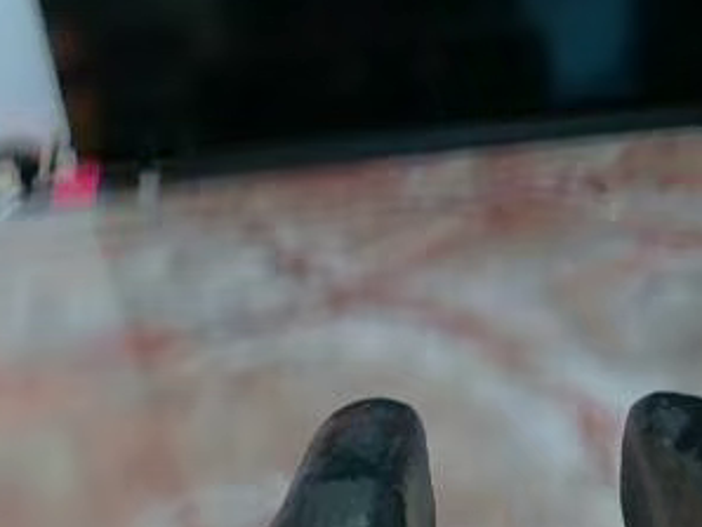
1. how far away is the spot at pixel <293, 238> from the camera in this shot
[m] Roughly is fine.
0.65 metres
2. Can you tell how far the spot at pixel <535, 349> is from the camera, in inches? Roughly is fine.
17 inches
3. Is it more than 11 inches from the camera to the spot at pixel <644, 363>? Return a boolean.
true
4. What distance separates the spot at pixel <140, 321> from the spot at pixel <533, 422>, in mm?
256 millimetres
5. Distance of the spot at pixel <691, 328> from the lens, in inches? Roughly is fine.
17 inches
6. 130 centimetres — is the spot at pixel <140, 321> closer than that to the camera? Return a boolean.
true
